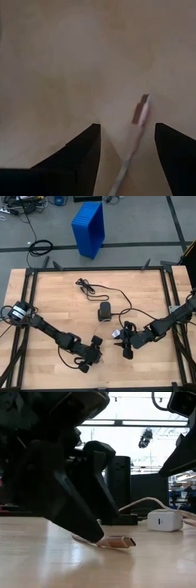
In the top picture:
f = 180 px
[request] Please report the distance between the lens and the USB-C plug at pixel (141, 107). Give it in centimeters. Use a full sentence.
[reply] From where the picture was taken, the USB-C plug at pixel (141, 107) is about 13.2 centimeters away.
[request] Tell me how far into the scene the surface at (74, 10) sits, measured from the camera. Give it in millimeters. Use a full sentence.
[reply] The z-distance from the camera to the surface at (74, 10) is 187 millimeters.
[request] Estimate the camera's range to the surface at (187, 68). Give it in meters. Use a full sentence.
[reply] The surface at (187, 68) lies at roughly 0.134 meters from the camera.
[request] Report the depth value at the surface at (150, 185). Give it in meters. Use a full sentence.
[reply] The depth of the surface at (150, 185) is 0.111 meters.
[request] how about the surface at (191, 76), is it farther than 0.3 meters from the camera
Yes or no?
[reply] No.
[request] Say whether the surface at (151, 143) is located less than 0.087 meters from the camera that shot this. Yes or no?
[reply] No.
